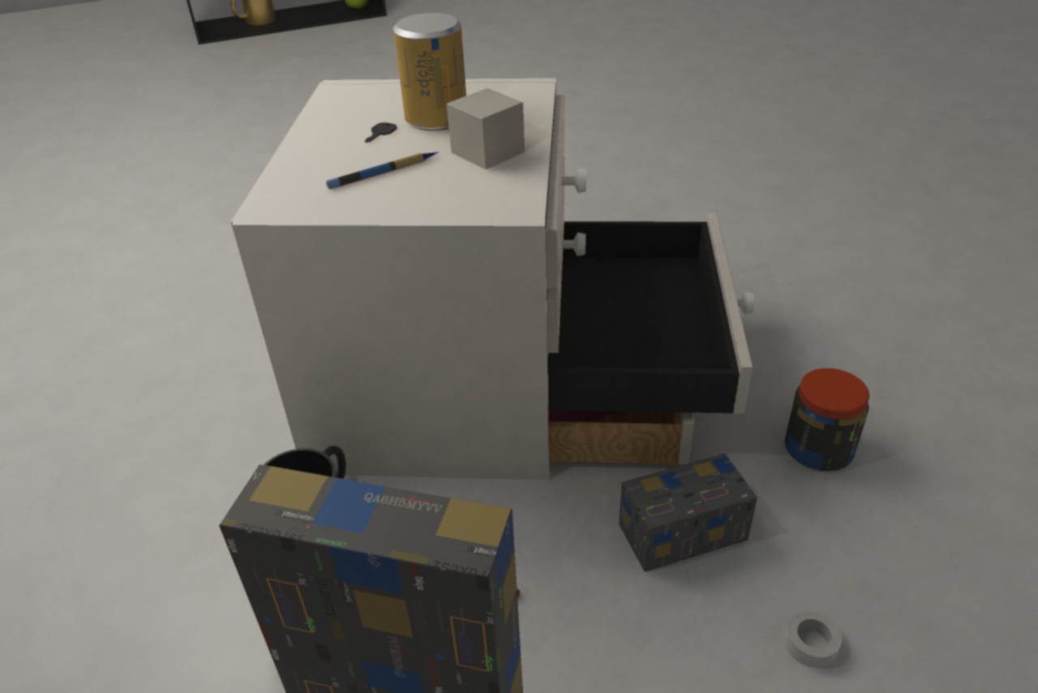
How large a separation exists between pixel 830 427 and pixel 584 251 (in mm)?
346

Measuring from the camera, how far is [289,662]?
70.1 centimetres

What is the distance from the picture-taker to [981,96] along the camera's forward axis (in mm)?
1818

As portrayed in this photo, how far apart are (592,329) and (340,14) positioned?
1.718 m

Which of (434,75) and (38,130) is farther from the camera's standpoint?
(38,130)

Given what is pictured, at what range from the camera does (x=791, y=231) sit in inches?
55.89

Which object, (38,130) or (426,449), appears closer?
(426,449)

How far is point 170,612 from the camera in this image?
880 mm

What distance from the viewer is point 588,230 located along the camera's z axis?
46.03 inches

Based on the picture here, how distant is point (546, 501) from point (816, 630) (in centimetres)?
31.7

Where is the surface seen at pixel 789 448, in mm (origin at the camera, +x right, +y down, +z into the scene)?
(326, 123, 1013)

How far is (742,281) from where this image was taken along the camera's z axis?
4.299 feet

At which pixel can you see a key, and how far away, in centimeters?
(381, 131), 95.4 centimeters

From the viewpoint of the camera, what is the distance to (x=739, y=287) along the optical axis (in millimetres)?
1299

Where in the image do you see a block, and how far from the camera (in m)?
(486, 127), 0.852 m

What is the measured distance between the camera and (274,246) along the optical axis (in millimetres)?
819

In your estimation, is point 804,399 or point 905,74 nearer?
point 804,399

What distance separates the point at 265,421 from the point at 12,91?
1.480m

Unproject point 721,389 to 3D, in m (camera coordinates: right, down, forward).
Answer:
(0.223, 0.048, 0.924)
